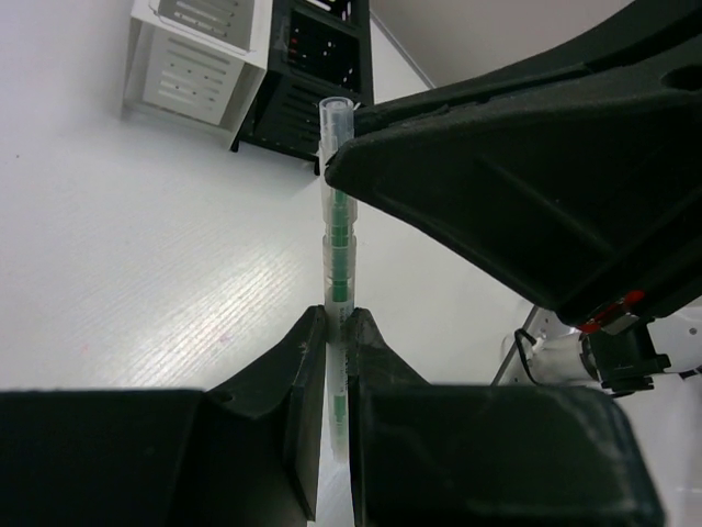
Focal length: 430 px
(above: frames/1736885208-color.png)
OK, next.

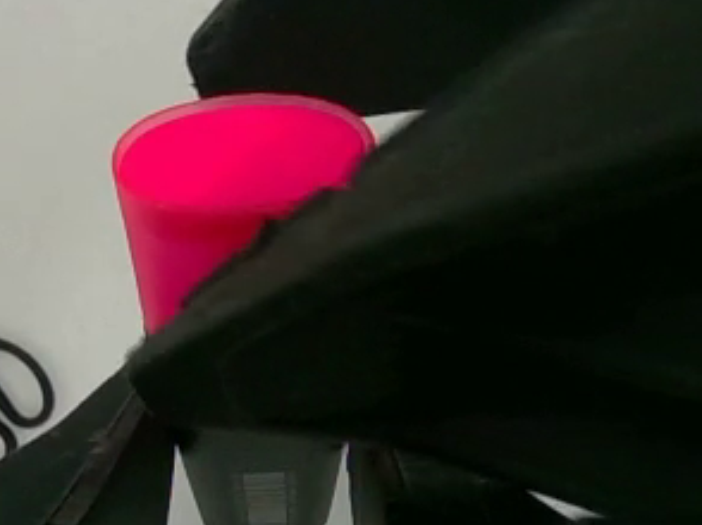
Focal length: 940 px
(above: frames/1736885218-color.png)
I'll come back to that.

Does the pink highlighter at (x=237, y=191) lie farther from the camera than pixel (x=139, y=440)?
nope
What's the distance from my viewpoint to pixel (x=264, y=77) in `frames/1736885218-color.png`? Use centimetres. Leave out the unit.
11.7
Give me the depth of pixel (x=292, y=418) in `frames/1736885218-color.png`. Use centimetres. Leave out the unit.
8.7
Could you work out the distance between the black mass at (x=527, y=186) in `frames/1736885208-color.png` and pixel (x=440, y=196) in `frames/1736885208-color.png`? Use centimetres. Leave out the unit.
2.2
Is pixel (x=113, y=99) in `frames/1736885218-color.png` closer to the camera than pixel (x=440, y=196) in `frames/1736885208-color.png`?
nope
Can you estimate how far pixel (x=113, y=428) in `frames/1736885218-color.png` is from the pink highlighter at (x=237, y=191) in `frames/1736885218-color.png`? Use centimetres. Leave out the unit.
3.5
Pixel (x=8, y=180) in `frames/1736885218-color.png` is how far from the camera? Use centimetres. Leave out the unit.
39.8
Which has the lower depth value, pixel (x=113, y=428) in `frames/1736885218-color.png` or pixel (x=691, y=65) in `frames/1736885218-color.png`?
pixel (x=691, y=65) in `frames/1736885218-color.png`
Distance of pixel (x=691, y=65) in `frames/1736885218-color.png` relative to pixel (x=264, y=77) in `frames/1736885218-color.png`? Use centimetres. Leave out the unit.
7.6
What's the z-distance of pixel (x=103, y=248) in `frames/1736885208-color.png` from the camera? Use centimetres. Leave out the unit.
37.1
